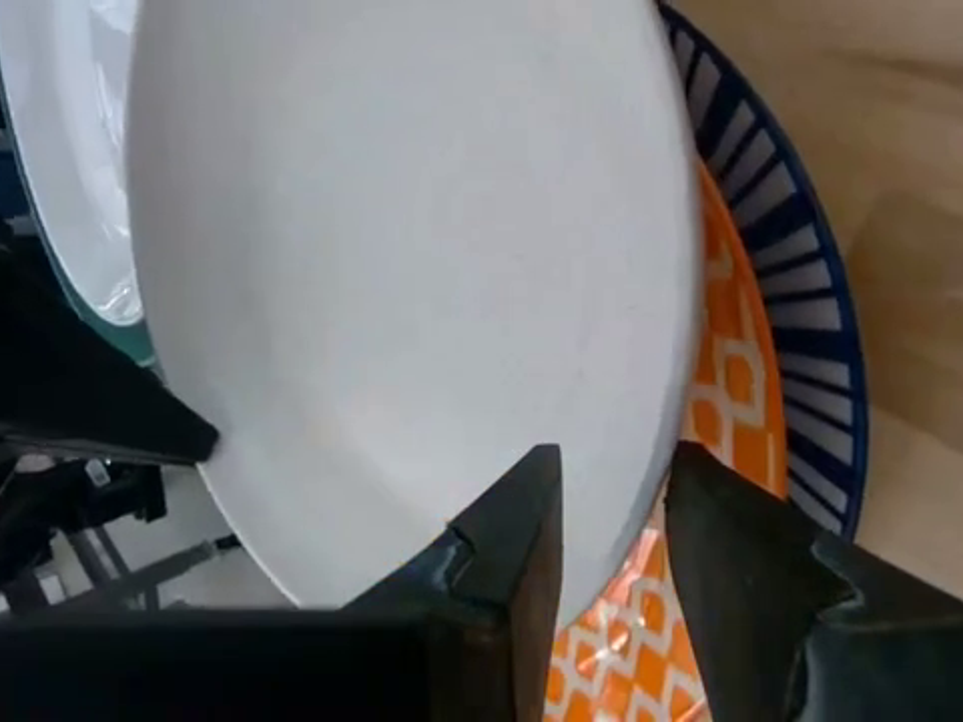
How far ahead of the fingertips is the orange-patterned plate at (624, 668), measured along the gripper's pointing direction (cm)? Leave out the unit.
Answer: 3.1
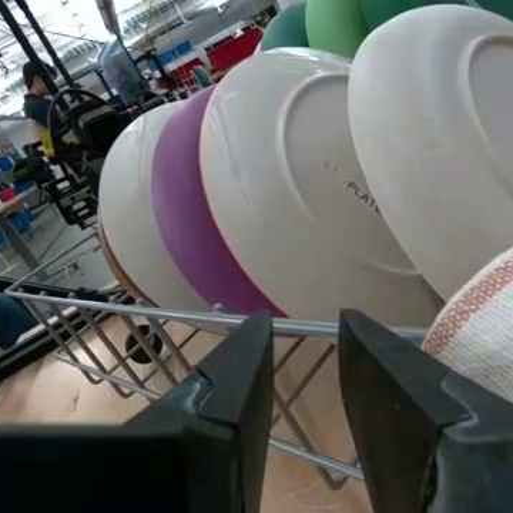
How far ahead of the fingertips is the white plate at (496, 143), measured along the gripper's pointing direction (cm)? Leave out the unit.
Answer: 7.9
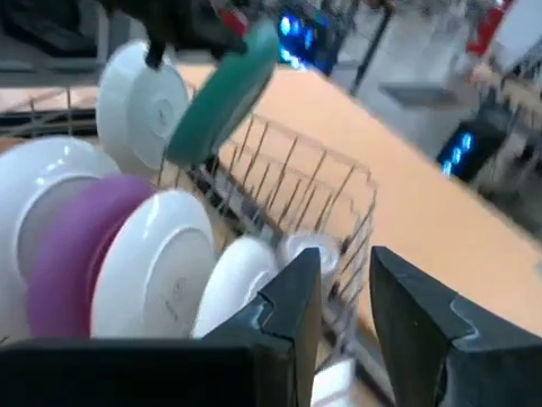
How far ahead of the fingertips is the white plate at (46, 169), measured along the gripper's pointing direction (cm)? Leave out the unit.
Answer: 25.4
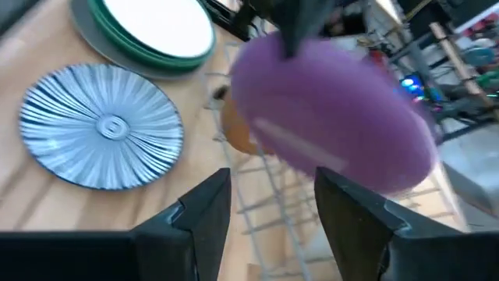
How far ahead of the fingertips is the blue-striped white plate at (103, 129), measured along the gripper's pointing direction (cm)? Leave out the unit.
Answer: 26.7
